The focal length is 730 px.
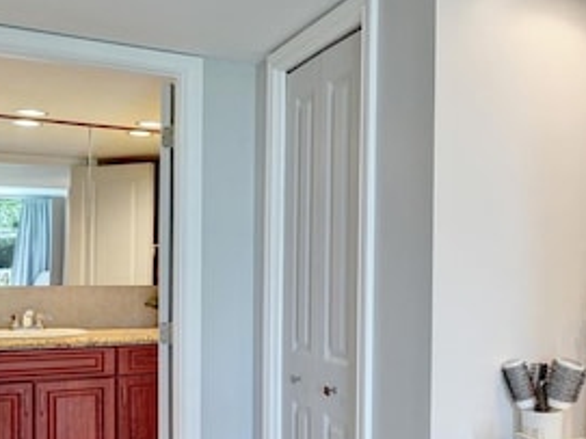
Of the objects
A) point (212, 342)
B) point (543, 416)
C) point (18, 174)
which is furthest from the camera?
point (18, 174)

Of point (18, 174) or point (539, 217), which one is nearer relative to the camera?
point (539, 217)

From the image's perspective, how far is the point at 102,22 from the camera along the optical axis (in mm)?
2636

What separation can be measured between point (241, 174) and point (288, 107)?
38 cm

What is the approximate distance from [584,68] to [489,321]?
790 millimetres

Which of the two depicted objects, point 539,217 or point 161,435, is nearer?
point 539,217

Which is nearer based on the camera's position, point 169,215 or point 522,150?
point 522,150

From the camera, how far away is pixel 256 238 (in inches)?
117

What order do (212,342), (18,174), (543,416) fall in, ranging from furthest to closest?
(18,174), (212,342), (543,416)

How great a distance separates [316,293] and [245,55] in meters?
1.01

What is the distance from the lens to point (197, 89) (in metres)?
2.97

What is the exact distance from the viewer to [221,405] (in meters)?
2.91

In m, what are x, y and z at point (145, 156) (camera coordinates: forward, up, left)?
(4.57, 0.36, 0.84)

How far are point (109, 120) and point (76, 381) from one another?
141 centimetres

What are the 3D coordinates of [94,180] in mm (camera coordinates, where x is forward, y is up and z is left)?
(4476, 208, 1104)

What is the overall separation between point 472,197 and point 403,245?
0.22 metres

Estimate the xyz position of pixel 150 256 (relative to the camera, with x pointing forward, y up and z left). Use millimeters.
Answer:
(4452, -225, 803)

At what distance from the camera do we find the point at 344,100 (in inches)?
91.7

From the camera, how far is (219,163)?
9.78 feet

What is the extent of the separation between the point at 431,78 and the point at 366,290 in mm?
610

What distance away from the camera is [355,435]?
6.91ft

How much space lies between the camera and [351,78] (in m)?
2.29

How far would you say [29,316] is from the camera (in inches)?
172
